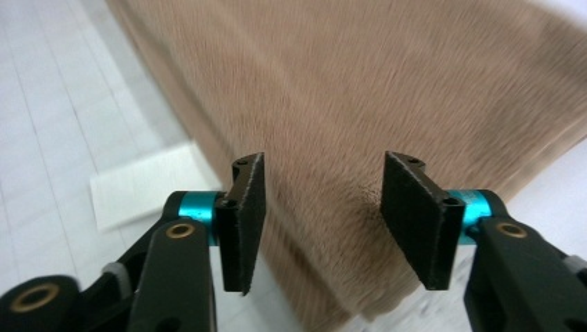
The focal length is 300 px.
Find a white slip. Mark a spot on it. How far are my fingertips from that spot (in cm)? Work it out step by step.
Where the fingertips would meet: pixel (316, 183), depth: about 11.2 cm
White slip: pixel (146, 183), depth: about 15.3 cm
Ahead = object depth - fingertip depth = 15.3 - 11.2 = 4.1 cm
Right of the fingertips: about -8.4 cm
Down from the fingertips: about 0.2 cm
Straight-line distance = sqrt(ahead^2 + right^2 + down^2) = sqrt(4.1^2 + (-8.4)^2 + 0.2^2) = 9.3 cm
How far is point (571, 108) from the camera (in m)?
0.138
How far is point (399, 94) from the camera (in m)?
0.160
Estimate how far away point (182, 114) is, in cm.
17.1
